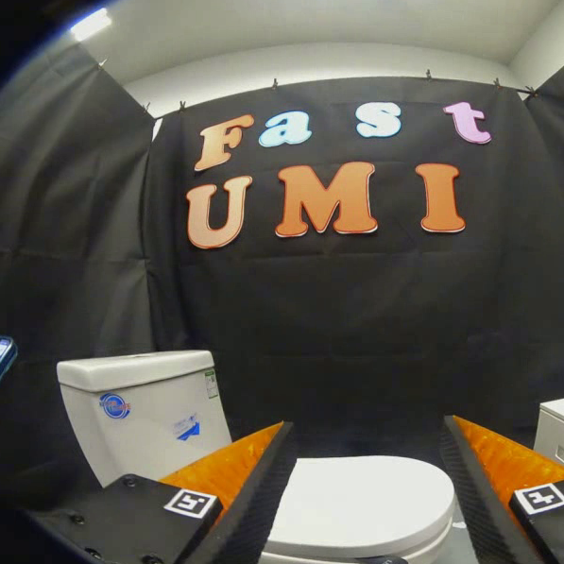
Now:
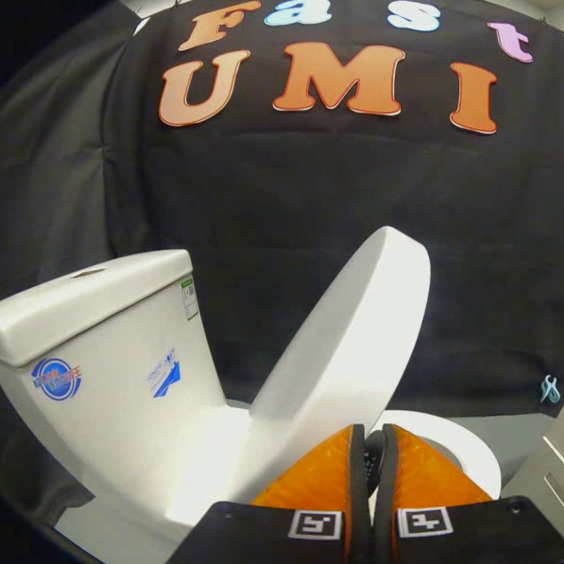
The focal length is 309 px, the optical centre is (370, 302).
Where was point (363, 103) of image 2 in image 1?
[346, 224]
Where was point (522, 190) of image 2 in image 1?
[498, 277]
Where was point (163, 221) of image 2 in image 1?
[199, 330]
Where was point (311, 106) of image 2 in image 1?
[305, 231]
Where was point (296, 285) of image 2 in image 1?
[310, 384]
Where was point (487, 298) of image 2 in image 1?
[482, 381]
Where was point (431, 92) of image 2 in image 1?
[401, 201]
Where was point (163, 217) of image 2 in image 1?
[198, 327]
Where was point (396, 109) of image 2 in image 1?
[373, 225]
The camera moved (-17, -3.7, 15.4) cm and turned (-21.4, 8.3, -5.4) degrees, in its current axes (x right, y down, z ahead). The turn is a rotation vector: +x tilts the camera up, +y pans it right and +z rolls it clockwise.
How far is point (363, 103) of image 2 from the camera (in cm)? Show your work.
In image 1: (346, 224)
Lens distortion: too large to triangulate
Depth ≈ 78.8 cm
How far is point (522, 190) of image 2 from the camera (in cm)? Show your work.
In image 1: (498, 277)
Lens distortion: too large to triangulate
Depth ≈ 92.6 cm
